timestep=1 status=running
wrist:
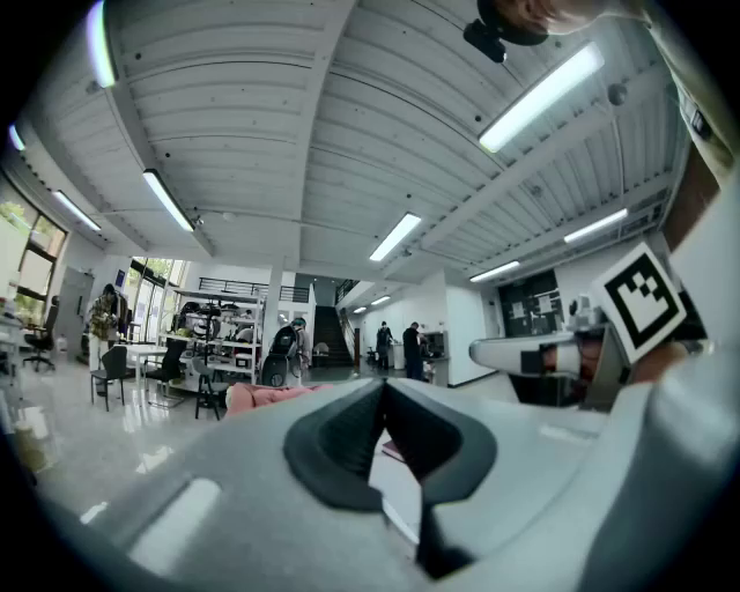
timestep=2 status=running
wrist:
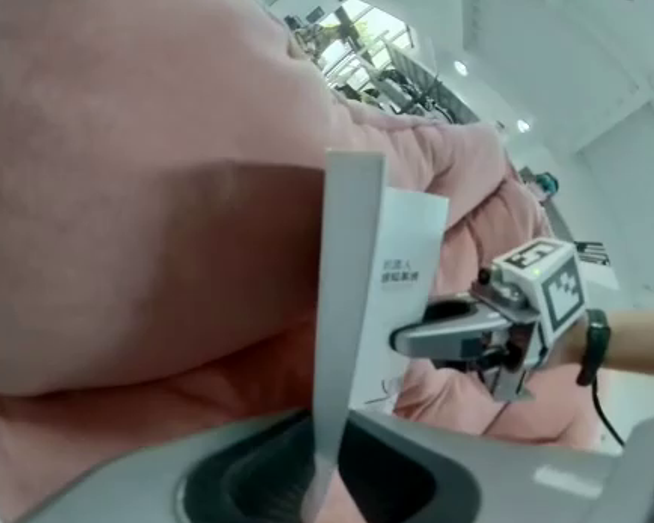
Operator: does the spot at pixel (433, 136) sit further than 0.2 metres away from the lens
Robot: Yes
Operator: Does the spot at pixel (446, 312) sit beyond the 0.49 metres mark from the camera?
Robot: No
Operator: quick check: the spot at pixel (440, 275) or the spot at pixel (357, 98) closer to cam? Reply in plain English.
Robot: The spot at pixel (440, 275) is nearer the lens.
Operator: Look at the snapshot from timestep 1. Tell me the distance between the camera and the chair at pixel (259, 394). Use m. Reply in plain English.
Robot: Estimated at 0.83 metres.
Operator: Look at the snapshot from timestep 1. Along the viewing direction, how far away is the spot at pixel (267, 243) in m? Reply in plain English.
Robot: Estimated at 2.89 metres.
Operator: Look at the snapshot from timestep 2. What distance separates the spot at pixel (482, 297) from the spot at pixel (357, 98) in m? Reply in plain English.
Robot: Approximately 2.77 metres.
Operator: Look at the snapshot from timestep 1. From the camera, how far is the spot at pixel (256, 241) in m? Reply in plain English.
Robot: I'd say 2.78 metres.
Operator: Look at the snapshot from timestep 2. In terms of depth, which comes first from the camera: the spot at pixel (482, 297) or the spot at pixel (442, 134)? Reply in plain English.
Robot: Closer: the spot at pixel (482, 297)
